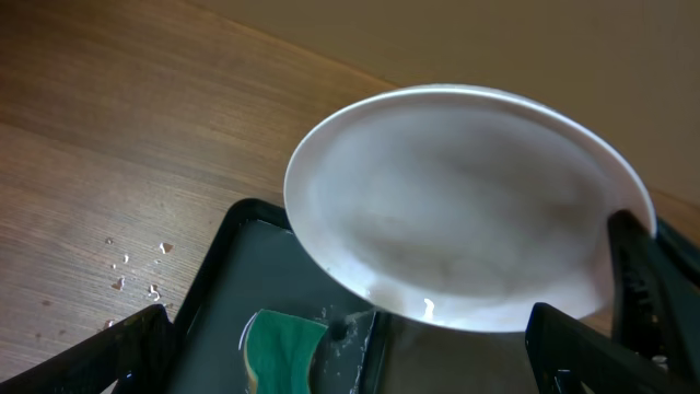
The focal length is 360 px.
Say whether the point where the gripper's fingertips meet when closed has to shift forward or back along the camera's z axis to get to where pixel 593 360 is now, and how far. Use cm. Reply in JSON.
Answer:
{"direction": "back", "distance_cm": 2.6}

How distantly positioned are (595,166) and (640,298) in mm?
61

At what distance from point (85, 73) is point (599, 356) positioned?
560mm

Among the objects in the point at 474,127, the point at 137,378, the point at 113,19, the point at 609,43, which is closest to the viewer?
the point at 137,378

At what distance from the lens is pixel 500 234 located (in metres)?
0.21

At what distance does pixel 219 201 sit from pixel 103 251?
12.1cm

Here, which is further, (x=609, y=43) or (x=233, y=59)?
(x=233, y=59)

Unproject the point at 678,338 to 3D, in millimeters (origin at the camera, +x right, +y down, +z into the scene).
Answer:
(113, 48, 121)

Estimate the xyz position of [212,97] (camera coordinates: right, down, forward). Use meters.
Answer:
(-0.179, -0.130, 0.461)

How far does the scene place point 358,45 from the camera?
0.50 meters

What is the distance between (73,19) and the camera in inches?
18.51

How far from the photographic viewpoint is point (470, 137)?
167 mm

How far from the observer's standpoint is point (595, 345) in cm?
7.0

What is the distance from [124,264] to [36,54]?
306 mm

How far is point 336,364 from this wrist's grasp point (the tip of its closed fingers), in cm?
28.3

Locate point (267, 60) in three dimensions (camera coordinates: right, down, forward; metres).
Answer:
(-0.119, -0.196, 0.507)

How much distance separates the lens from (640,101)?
1.451ft

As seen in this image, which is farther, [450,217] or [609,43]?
[609,43]

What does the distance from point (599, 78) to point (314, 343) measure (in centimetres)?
45.8

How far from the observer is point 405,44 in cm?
47.8

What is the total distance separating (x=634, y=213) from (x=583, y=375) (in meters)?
0.11

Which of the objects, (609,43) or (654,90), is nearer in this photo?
(609,43)

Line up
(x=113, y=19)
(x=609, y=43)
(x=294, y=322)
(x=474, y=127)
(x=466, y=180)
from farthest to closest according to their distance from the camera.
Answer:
(x=113, y=19) > (x=609, y=43) > (x=294, y=322) > (x=466, y=180) > (x=474, y=127)

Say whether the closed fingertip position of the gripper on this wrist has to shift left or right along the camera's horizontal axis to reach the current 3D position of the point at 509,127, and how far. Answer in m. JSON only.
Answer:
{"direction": "right", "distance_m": 0.071}

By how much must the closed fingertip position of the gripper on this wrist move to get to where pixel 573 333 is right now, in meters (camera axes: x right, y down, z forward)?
(0.049, -0.005, -0.020)

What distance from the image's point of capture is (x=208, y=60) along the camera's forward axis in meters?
0.48

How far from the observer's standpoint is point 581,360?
0.07 meters
